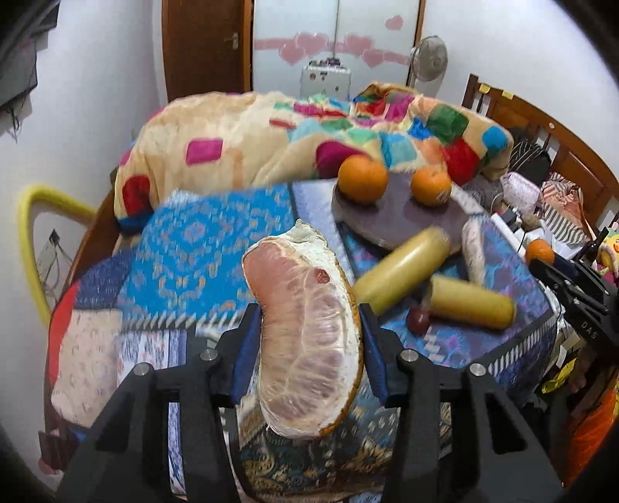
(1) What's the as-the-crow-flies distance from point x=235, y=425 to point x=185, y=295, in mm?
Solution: The real-world distance between point x=235, y=425 and point x=185, y=295 is approximately 131 millimeters.
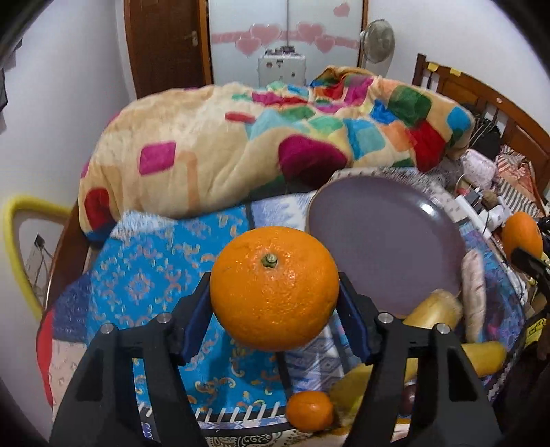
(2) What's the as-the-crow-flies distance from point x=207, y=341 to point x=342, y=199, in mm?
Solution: The real-world distance between point x=207, y=341 and point x=342, y=199 is approximately 205 millimeters.
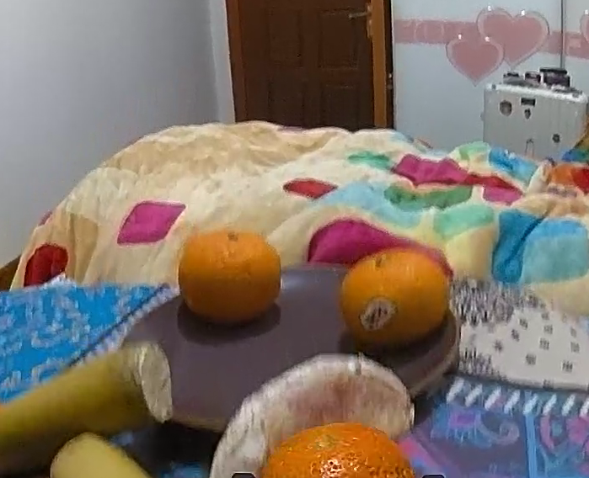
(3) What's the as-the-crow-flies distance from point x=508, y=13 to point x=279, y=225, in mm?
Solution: The real-world distance between point x=508, y=13 and point x=279, y=225 is approximately 1744 millimeters.
